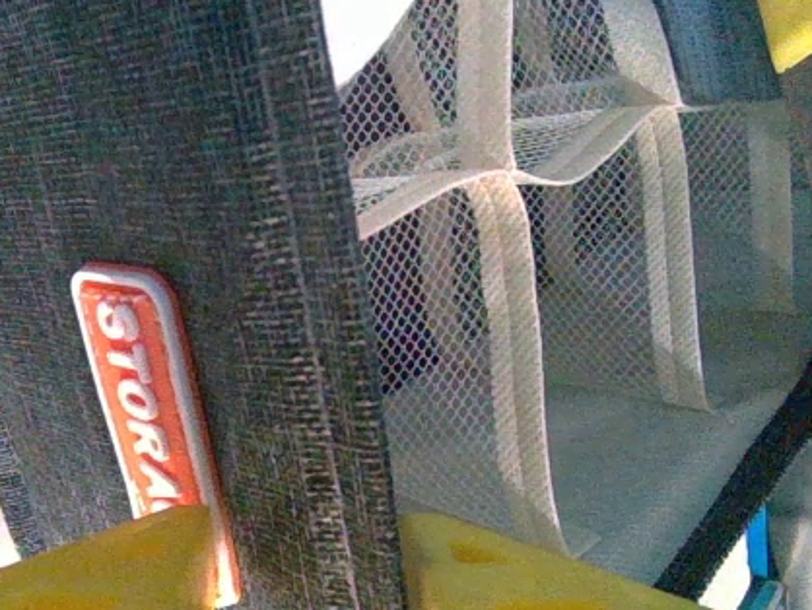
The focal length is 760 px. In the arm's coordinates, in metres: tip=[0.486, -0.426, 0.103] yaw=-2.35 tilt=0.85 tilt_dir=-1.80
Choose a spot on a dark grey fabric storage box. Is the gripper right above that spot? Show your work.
Dark grey fabric storage box: at (121, 115)
Where the gripper would land: (303, 548)
Error right in the picture ≈ -0.017 m
Error up in the picture ≈ 0.052 m
Picture right, in the arm's axes = (cos(yaw), sin(yaw)) = (cos(-2.35), sin(-2.35)) = (-0.703, -0.711)
Picture up, in the arm's axes = (-sin(yaw), cos(yaw)) = (0.711, -0.703)
Move = error right * picture right + error up * picture up = -0.017 * (-0.703, -0.711) + 0.052 * (0.711, -0.703) = (0.049, -0.024) m
New position = tip + move = (0.486, -0.426) + (0.049, -0.024) = (0.535, -0.450) m
Distance to move = sqrt(0.049^2 + (-0.024)^2) = 0.055 m
Lined up (within 0.02 m)? 0.055 >= 0.02, so no
